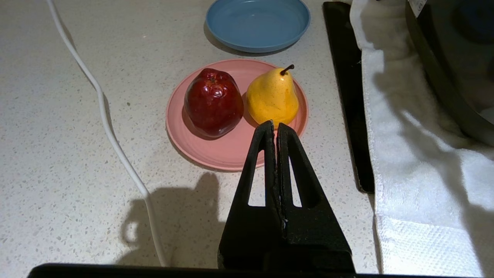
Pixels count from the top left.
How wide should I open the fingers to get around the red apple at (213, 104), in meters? 0.06
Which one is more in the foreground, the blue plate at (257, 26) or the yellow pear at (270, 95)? yellow pear
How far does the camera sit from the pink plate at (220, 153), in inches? 12
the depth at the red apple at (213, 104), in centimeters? 26
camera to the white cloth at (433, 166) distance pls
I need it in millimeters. 298
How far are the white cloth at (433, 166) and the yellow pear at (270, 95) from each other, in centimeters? 22
